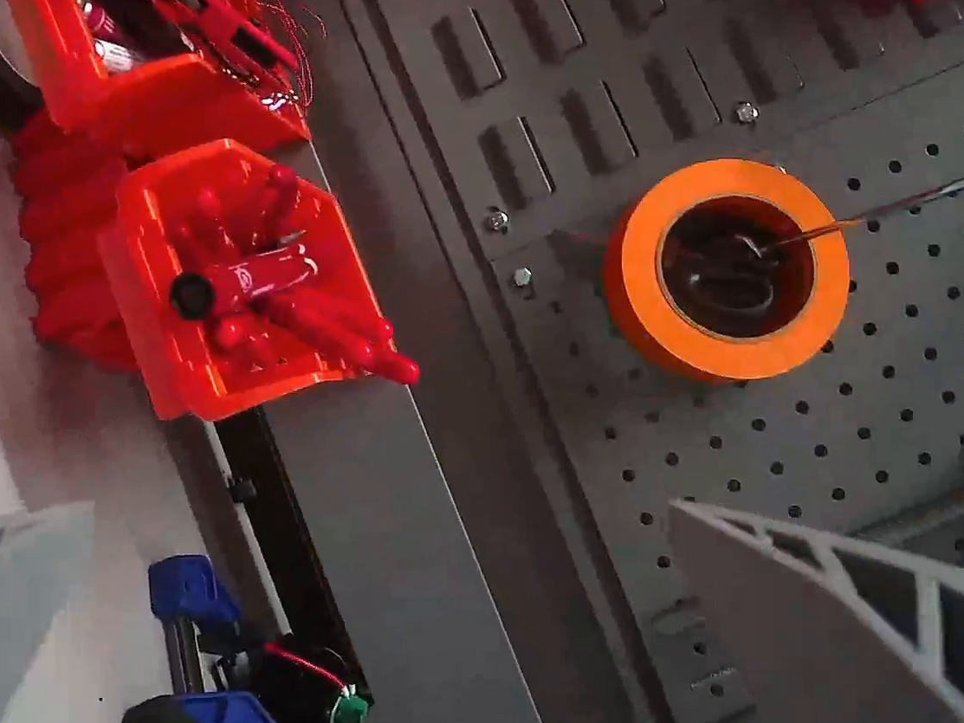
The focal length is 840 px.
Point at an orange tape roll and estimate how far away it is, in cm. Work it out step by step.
Pixel: (696, 299)
Endpoints: (604, 271), (849, 271)
Size in the image = 849 − 604 = 245 px
Actual size ≈ 12.6 cm
Distance = focal length × actual size ÷ size in the image = 840 × 12.6 ÷ 245 = 43.2 cm
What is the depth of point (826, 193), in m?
0.45
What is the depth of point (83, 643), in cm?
36.0
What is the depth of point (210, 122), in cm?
40.8
